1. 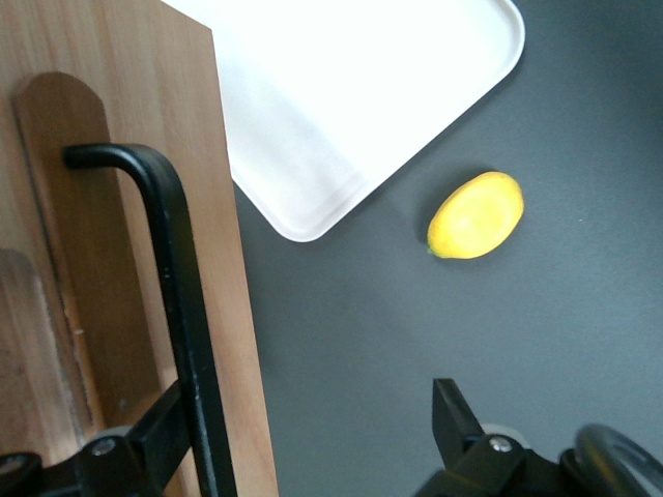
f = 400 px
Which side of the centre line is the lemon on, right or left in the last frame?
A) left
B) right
B)
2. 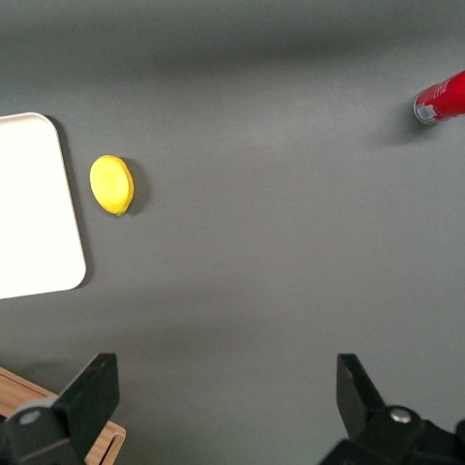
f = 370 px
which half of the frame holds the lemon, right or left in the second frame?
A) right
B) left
B)
